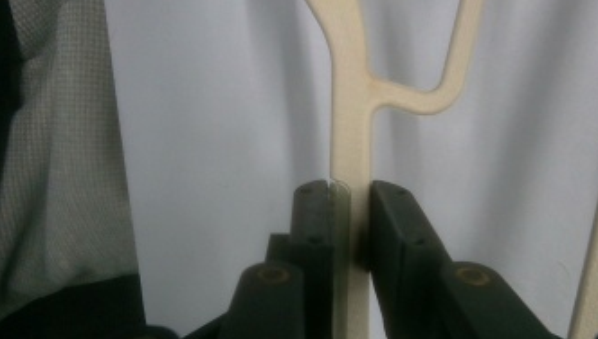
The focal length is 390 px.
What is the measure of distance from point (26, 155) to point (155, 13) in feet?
0.376

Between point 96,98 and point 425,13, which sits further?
point 96,98

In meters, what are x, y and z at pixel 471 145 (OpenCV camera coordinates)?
(0.064, -0.009, 0.143)

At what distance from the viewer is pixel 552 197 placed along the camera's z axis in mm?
142

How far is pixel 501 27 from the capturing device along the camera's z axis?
0.463 ft

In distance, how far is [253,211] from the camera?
14.8 centimetres

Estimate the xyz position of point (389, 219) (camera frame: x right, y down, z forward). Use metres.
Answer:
(0.019, 0.010, 0.080)

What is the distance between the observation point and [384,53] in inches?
5.53

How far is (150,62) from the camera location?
0.149m

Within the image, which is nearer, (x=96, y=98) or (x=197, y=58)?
(x=197, y=58)

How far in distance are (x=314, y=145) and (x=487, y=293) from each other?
93 mm

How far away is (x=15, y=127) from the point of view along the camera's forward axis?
205 millimetres

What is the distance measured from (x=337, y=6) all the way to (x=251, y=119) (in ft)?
0.220

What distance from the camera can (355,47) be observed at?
0.089 metres

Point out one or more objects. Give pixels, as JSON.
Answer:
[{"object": "hanger", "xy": [350, 105]}]

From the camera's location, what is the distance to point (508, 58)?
0.141m

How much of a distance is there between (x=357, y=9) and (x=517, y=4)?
0.087 m
